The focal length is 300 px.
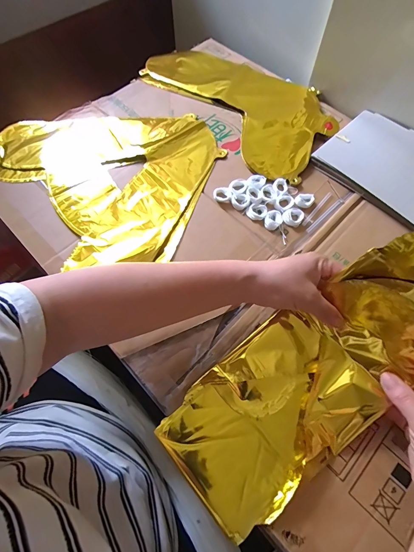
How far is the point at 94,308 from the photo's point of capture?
0.907 ft

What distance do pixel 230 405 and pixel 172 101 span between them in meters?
0.542

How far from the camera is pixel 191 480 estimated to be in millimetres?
315

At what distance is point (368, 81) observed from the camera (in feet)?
1.860

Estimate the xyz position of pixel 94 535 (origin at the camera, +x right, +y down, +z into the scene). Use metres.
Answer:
(-0.097, 0.223, 0.256)

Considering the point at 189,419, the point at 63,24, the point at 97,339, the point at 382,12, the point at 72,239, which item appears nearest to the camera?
the point at 97,339

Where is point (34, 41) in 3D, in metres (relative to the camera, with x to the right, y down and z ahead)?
(-0.446, -0.606, 0.767)

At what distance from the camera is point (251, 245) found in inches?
16.89

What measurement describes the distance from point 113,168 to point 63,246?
16.0 centimetres

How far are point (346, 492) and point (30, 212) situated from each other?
21.53 inches

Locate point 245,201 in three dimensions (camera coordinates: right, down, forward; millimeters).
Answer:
(59, -115, 458)

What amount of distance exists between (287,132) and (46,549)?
2.008 ft

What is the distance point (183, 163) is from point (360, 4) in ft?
1.225

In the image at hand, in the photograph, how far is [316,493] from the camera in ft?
1.013

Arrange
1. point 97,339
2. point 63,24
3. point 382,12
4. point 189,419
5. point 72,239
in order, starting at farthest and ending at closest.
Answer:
point 63,24 > point 382,12 > point 72,239 > point 189,419 > point 97,339

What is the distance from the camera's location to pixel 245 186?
18.47 inches

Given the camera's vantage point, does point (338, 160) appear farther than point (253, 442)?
Yes

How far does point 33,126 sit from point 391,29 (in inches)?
25.44

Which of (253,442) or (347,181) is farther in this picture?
(347,181)

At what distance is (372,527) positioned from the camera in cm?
29.7

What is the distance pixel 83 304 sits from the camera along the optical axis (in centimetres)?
27.1

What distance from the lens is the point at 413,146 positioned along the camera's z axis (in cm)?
51.3

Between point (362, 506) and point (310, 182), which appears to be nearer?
point (362, 506)
